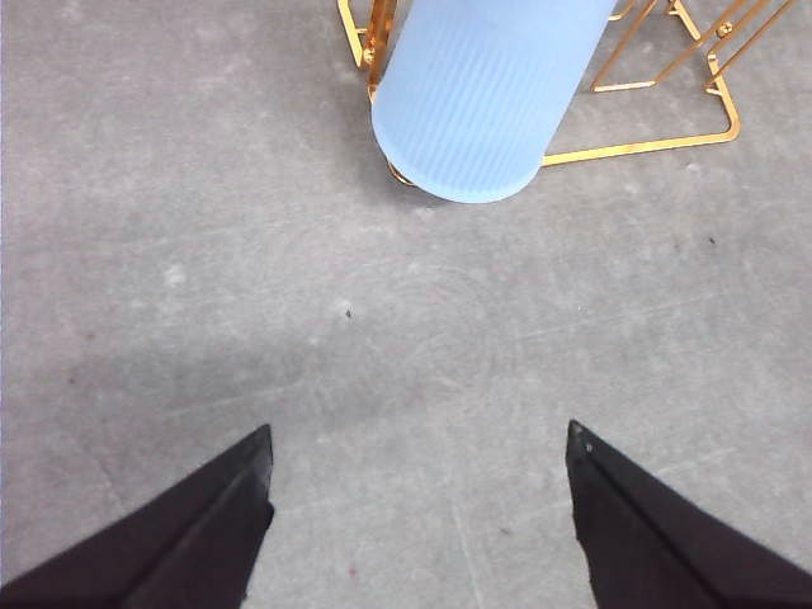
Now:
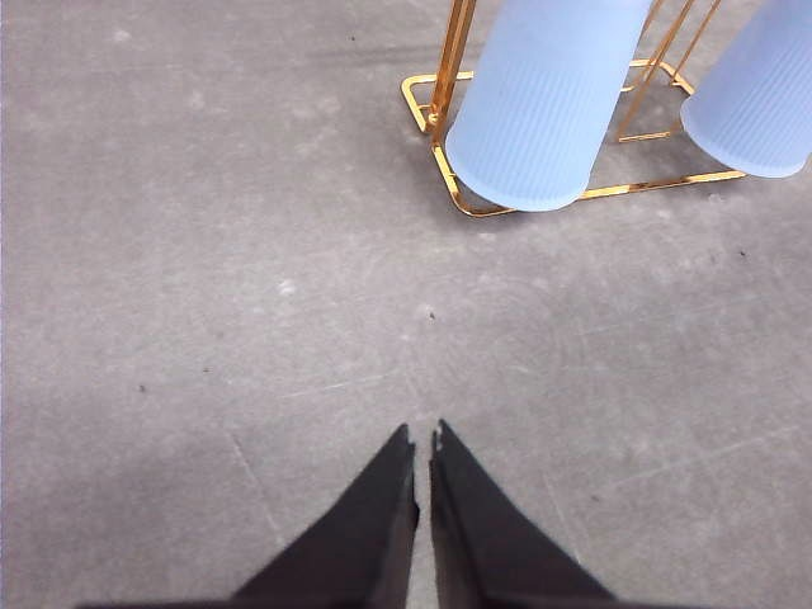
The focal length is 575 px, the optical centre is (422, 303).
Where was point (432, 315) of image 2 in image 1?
[348, 313]
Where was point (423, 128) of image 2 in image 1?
[358, 63]
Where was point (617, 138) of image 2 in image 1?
[593, 87]
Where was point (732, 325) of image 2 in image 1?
[684, 329]
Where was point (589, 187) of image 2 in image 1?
[550, 152]
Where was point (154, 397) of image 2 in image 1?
[10, 415]
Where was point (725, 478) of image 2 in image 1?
hidden
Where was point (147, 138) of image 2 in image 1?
[8, 66]
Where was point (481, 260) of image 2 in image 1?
[413, 244]
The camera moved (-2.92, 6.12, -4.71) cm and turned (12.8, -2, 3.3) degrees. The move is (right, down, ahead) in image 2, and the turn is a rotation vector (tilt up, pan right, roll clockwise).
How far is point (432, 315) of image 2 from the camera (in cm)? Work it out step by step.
In image 1: (348, 313)
Lens distortion: small
Corrected for the turn = (348, 313) rotated by (-12.8, 2, -3.3) degrees = (371, 448)
Shift in y = 448 − 315 = 133 px
Pixels from centre = 448 − 303 = 145 px
Depth = (focal length × move down − pixels from centre × move ahead) ÷ shift = (575 × 6.12 − 145 × (-4.71)) ÷ 133 = (3519 − (-682.95)) ÷ 133 = 4201.95 ÷ 133 = 31.6 cm
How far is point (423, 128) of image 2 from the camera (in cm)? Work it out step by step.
In image 1: (358, 63)
Lens distortion: small
Corrected for the turn = (358, 63) rotated by (-12.8, 2, -3.3) degrees = (372, 207)
Shift in y = 207 − 128 = 79 px
Pixels from centre = 207 − 303 = -96 px
Depth = (focal length × move down − pixels from centre × move ahead) ÷ shift = (575 × 6.12 − (-96) × (-4.71)) ÷ 79 = (3519 − 452.16) ÷ 79 = 3066.84 ÷ 79 = 38.8 cm
